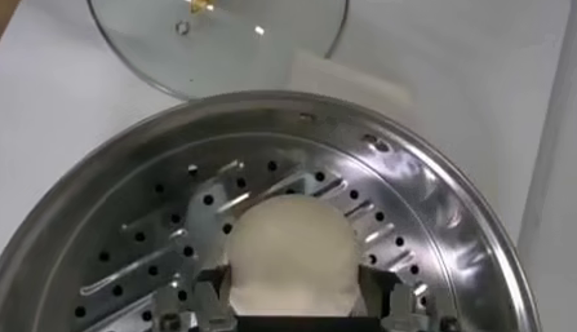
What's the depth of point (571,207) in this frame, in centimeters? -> The camera is 47.5 centimeters from point (571,207).
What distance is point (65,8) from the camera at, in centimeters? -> Roughly 44.2 centimeters from the viewpoint.
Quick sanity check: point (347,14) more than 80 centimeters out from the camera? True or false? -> false
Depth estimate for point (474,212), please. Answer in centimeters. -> It's 25.7 centimeters away.
